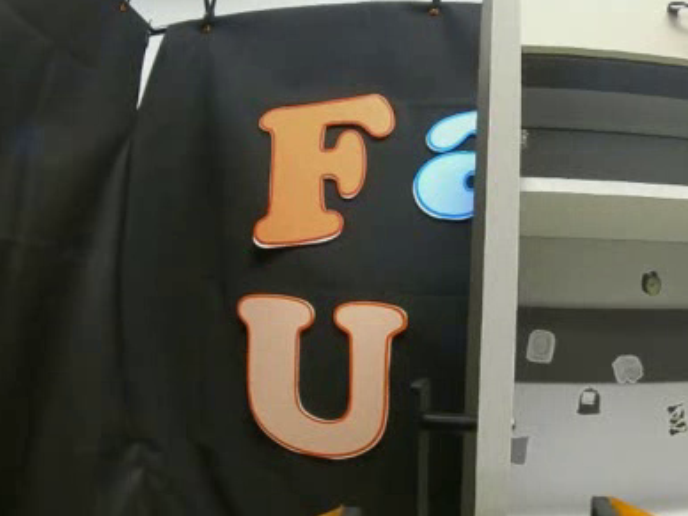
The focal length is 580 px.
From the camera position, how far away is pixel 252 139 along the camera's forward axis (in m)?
1.178

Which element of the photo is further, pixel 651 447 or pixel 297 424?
pixel 297 424

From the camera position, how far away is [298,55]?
119.8 centimetres

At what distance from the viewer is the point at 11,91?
964mm

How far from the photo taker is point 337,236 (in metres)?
1.084

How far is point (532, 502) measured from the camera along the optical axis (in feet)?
2.364

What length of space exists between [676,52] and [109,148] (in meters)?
1.194

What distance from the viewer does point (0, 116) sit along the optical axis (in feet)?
3.106

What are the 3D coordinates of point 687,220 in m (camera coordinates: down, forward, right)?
(-0.050, 0.559, 0.388)

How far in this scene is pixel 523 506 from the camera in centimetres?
72.6

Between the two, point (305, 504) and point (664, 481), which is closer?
point (664, 481)

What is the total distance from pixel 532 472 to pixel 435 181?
1.972 ft

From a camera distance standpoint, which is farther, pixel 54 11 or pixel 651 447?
pixel 54 11

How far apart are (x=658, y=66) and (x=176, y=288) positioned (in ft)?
3.383

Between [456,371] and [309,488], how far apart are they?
41.7 cm

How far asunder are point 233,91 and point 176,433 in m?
0.866

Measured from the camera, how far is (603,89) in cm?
59.8

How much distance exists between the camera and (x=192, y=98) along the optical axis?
1258 millimetres

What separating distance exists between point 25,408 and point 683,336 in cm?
120.2

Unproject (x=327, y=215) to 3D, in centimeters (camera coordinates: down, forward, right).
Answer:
(-9.3, 109.8, -3.4)

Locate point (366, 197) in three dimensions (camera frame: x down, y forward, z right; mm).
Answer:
(-130, 1073, 40)
